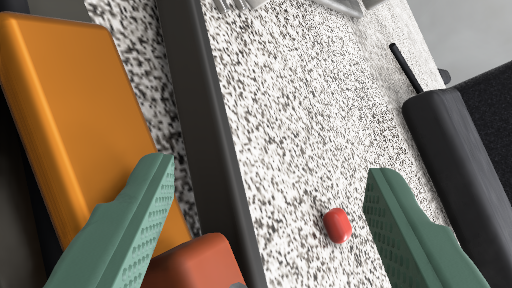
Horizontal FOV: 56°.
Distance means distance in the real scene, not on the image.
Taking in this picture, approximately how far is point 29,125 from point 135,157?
0.037 m

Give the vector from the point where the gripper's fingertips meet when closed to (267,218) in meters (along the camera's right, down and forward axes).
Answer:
(0.002, 0.030, 0.114)

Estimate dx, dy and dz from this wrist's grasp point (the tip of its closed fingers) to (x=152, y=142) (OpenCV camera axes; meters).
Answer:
(-0.044, -0.014, 0.014)

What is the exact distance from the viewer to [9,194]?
0.150 m

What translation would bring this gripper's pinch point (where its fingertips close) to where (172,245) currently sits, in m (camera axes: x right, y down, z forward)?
(-0.034, 0.022, 0.001)

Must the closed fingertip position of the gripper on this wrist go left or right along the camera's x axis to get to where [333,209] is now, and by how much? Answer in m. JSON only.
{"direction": "right", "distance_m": 0.050}

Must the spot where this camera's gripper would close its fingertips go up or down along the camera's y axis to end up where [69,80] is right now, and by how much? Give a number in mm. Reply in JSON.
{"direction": "up", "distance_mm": 34}

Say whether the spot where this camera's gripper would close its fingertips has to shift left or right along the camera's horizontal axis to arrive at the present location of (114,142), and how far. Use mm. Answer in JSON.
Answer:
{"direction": "left", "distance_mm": 53}

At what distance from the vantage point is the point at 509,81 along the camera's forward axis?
1925 millimetres

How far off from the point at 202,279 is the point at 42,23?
98mm

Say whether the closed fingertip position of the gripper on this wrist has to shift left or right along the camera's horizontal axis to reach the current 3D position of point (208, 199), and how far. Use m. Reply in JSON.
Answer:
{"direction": "left", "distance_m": 0.026}

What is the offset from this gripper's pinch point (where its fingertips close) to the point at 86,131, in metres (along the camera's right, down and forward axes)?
(-0.060, -0.017, -0.012)

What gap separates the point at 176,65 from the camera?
9.69 inches

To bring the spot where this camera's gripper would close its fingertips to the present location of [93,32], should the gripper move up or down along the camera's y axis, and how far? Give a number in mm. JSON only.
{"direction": "up", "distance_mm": 54}

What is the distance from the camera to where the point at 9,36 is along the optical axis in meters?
0.148

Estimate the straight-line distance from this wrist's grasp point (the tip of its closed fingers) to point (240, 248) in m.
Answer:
0.049

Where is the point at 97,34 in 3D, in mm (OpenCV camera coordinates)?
(-59, -40, 179)

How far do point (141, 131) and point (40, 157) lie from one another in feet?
0.136

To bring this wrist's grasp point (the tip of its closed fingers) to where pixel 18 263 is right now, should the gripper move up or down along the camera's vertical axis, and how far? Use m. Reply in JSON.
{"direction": "down", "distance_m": 0.022}

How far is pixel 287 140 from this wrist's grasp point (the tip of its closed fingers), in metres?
0.179
